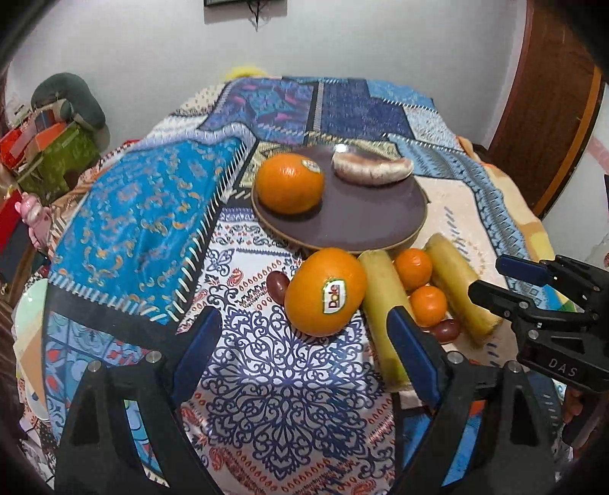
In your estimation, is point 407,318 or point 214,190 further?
point 214,190

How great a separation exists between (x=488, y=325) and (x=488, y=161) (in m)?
2.304

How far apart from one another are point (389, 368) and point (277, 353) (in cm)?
7.8

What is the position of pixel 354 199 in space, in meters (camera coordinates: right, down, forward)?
(0.056, -0.052, 0.259)

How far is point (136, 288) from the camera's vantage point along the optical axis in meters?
0.174

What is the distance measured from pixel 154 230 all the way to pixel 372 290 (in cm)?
20.8

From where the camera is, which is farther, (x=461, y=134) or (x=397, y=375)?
(x=461, y=134)

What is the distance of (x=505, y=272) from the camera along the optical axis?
0.478 ft

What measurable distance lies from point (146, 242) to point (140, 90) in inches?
51.02

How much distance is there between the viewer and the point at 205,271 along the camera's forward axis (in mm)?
197

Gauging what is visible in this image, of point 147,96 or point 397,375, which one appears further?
point 147,96

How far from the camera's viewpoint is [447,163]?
33.7 cm

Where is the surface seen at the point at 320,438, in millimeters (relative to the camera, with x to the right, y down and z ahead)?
(10, 125, 113)

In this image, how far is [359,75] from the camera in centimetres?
109.3

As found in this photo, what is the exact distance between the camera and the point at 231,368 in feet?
0.466

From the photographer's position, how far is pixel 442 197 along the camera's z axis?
0.892 feet

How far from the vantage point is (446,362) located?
0.216ft
